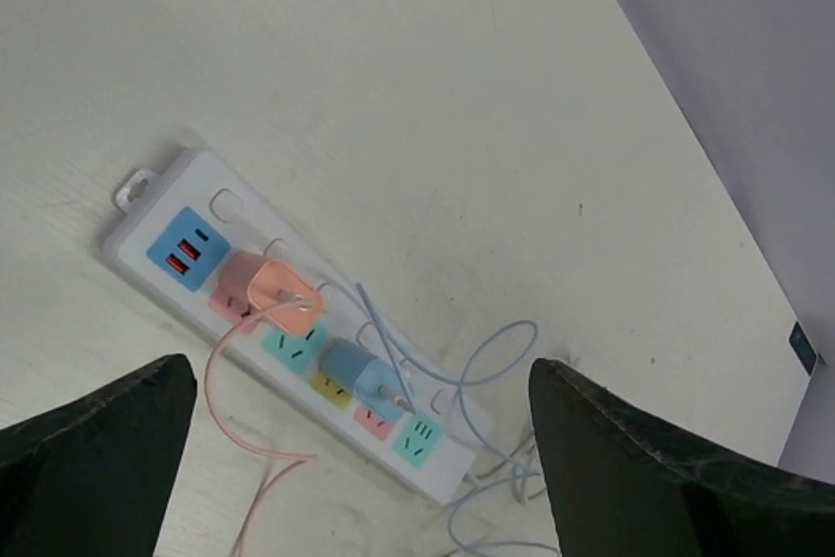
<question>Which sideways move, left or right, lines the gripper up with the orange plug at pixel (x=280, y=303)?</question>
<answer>Left</answer>
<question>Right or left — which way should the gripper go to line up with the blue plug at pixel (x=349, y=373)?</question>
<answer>Left</answer>
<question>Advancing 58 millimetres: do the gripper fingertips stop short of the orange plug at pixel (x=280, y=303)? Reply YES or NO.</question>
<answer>YES</answer>
